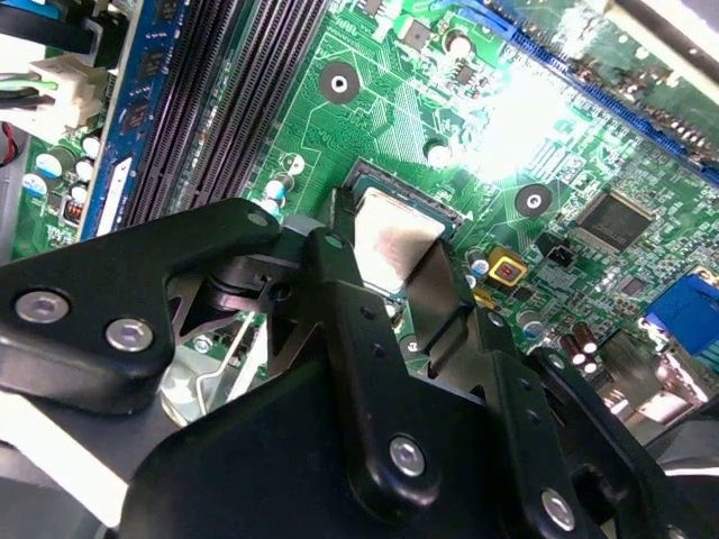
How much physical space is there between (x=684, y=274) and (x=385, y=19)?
14.1 centimetres

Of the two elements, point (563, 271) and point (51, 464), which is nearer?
point (51, 464)

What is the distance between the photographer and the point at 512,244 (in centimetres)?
16.1

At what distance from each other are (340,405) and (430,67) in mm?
104

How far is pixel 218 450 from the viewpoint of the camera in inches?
2.25

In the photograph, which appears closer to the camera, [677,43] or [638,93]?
[677,43]

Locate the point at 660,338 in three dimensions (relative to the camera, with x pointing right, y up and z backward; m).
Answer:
(0.122, -0.029, -0.178)

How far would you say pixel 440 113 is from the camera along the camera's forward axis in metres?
0.14

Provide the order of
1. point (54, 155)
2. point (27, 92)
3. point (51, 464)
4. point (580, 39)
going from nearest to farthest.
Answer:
point (51, 464) < point (580, 39) < point (27, 92) < point (54, 155)

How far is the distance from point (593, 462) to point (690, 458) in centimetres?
5.7

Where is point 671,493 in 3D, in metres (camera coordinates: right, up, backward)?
(0.065, -0.047, -0.091)

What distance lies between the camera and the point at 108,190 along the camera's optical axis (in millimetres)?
127

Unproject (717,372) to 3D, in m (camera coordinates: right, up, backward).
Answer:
(0.124, -0.036, -0.151)

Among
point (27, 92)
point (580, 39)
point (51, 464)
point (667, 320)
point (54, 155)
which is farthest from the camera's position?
point (667, 320)

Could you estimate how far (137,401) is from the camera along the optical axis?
0.06 m

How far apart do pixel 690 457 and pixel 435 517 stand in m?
0.11

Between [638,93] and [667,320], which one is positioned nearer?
[638,93]

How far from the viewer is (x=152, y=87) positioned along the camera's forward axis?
122 mm

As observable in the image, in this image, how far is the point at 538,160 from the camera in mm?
144

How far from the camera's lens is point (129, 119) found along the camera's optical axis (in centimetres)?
11.6

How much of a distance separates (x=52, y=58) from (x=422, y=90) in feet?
0.34

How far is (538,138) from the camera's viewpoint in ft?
0.46

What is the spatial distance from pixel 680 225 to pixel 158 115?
17.7 cm
